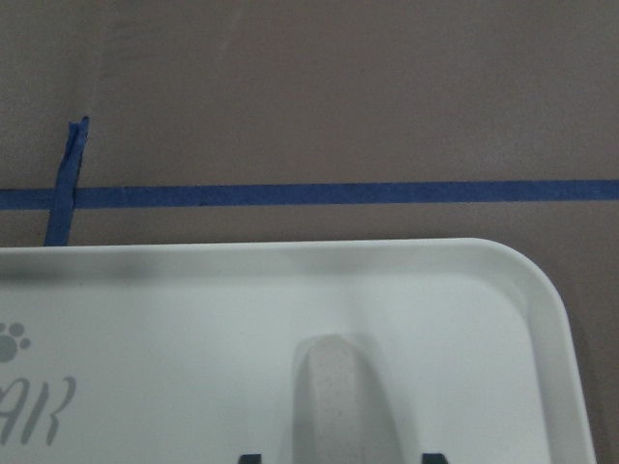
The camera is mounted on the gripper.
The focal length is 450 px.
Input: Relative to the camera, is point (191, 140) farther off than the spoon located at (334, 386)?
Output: Yes
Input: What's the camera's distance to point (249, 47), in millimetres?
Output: 225 millimetres
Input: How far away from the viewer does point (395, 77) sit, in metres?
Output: 0.219 metres
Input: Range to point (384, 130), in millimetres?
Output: 209 millimetres
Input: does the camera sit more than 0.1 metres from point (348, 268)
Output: Yes
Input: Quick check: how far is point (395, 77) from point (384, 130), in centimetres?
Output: 3.0 centimetres
